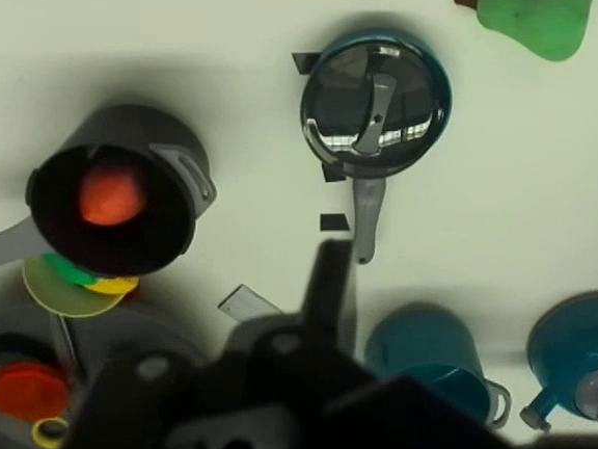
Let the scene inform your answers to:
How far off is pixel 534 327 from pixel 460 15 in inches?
13.23

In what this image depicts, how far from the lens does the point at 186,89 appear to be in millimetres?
609

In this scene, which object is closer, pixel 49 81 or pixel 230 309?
pixel 49 81

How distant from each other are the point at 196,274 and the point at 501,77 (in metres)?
0.323

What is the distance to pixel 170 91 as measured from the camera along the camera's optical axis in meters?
0.611

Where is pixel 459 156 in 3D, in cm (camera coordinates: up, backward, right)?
(5.8, -63.6, 13.6)

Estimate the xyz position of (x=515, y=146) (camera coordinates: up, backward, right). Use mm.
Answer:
(66, -629, 184)

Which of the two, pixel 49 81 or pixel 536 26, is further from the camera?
pixel 49 81

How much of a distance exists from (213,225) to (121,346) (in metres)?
0.151

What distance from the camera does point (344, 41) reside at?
1.840ft

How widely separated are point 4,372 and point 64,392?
5.3cm

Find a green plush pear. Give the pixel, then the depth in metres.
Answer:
[540, 10], 0.506 metres

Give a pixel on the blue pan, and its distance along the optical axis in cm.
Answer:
(367, 204), 63.2 cm

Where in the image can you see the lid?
(369, 114)

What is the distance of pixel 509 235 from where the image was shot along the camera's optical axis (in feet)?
2.231

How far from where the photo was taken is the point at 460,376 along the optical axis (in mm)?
719

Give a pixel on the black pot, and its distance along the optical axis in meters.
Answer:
(145, 130), 0.566 meters

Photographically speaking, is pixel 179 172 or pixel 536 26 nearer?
pixel 536 26

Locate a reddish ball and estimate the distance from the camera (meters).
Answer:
[111, 195], 0.607 meters

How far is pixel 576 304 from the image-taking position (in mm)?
716

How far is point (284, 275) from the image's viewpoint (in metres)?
0.709

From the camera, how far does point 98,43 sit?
1.933ft
